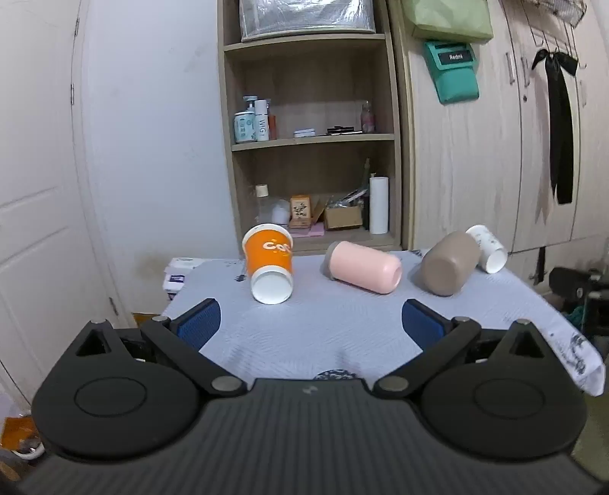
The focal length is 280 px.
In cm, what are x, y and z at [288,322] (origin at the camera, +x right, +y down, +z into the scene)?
(-2.4, 11.0, 34.7)

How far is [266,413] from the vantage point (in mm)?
50

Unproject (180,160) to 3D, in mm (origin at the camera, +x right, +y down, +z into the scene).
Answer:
(-525, -309, 1065)

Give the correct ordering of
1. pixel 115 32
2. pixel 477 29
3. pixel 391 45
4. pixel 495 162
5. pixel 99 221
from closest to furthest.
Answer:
pixel 477 29 < pixel 391 45 < pixel 495 162 < pixel 115 32 < pixel 99 221

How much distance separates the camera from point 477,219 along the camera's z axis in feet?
2.360

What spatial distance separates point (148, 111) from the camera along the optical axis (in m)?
0.976

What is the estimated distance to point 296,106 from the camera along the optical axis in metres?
0.918

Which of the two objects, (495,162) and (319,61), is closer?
(495,162)

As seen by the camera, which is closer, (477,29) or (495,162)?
(477,29)

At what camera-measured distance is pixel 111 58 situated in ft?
2.796

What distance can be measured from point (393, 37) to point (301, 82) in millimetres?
386

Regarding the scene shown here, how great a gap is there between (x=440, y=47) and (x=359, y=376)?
0.719 meters

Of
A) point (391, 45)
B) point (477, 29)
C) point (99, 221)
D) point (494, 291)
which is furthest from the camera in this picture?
point (99, 221)

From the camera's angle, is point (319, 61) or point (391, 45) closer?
point (391, 45)

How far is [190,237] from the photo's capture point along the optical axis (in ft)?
3.928

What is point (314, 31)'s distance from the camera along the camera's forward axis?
1.922ft

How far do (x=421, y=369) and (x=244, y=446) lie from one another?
47 millimetres

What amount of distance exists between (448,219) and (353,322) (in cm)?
53.5

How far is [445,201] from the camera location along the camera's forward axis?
70.3 cm

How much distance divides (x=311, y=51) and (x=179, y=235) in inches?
36.90

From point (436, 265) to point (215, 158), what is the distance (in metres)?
0.953

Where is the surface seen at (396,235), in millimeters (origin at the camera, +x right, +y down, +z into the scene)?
(253, 0, 784)

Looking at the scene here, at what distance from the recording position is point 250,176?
900mm
